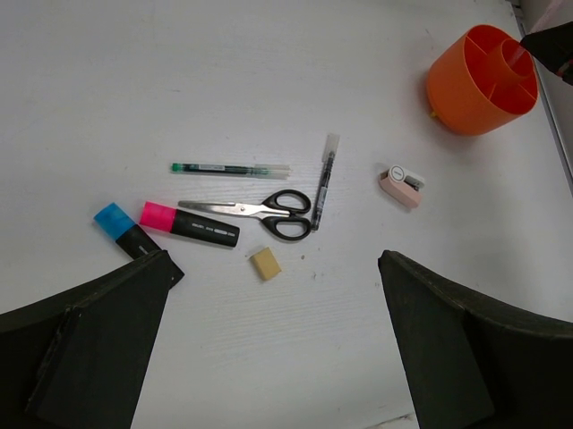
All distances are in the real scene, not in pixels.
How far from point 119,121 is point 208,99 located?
106 millimetres

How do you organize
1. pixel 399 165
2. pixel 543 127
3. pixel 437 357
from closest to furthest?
1. pixel 437 357
2. pixel 399 165
3. pixel 543 127

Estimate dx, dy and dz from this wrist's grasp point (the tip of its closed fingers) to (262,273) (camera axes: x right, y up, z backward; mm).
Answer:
(-24, -44, -245)

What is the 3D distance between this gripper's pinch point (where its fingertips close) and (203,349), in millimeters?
256

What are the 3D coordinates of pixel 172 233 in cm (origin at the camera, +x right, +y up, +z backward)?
(-12.6, -1.5, -37.7)

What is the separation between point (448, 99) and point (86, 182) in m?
0.492

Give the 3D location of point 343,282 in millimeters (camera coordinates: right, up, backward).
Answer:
(68, -79, -436)

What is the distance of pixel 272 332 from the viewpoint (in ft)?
1.281

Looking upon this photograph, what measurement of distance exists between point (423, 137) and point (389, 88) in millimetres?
92

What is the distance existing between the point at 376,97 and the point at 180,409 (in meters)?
0.481

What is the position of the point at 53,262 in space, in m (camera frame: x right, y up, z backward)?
(-0.226, -0.041, -0.332)

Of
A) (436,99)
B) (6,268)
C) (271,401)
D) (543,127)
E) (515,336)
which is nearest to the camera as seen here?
(515,336)

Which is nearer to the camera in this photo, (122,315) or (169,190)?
(122,315)

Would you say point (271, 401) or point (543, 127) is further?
point (543, 127)

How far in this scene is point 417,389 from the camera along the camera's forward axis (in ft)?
0.363

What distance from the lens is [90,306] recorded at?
0.295 feet

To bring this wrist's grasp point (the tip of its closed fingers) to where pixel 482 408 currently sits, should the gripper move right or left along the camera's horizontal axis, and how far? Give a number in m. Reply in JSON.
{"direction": "right", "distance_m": 0.048}

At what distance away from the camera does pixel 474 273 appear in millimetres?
517

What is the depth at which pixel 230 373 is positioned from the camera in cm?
36.5

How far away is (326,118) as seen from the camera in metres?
0.487

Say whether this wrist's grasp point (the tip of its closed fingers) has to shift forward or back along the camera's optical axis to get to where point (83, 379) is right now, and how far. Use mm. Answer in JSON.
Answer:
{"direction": "back", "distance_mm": 63}

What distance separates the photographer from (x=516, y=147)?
623 mm

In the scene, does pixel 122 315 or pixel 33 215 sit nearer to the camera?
pixel 122 315

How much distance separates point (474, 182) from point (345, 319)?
1.067 ft

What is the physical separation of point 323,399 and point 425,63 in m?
0.543

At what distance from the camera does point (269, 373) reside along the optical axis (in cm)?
37.9

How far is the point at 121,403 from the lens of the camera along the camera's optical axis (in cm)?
10.6
